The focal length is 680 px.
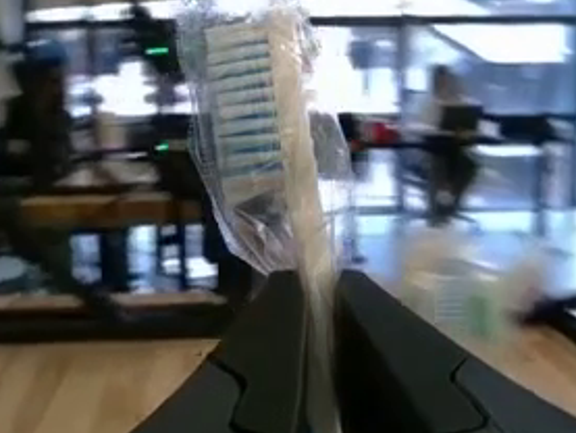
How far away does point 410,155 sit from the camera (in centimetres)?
415.5

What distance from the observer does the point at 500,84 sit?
4507 millimetres

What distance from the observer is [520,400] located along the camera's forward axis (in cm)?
6.7

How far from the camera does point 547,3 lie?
14.556ft

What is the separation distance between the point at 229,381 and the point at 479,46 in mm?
4703

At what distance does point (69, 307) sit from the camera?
0.804 m

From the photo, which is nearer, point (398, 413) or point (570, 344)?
point (398, 413)

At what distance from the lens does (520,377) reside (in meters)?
0.651

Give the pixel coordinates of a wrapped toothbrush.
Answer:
[252,105]

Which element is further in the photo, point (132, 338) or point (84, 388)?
point (132, 338)

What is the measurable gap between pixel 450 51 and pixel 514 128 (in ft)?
2.178

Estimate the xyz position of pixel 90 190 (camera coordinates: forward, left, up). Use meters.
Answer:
(1.838, 0.541, 0.072)

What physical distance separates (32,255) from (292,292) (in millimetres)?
695

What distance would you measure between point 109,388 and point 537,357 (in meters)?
0.427

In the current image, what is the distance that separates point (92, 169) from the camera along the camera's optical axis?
2.098 meters

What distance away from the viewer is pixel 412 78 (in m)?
4.439

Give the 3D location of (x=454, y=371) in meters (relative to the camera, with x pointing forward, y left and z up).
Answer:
(0.073, -0.018, -0.016)
